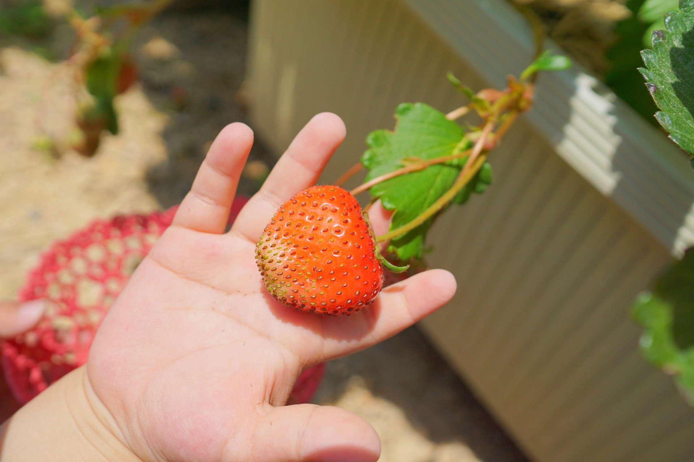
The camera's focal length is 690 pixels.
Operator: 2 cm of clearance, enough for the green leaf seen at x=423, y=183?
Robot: No
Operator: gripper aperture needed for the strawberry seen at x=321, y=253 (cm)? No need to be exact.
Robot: 3
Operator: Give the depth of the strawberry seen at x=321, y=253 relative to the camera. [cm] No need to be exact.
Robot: 15
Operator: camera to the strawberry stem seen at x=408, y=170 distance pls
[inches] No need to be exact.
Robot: 6
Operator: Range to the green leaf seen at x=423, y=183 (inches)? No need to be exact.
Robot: 6
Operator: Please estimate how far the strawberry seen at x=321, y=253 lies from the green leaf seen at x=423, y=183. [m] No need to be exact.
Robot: 0.03
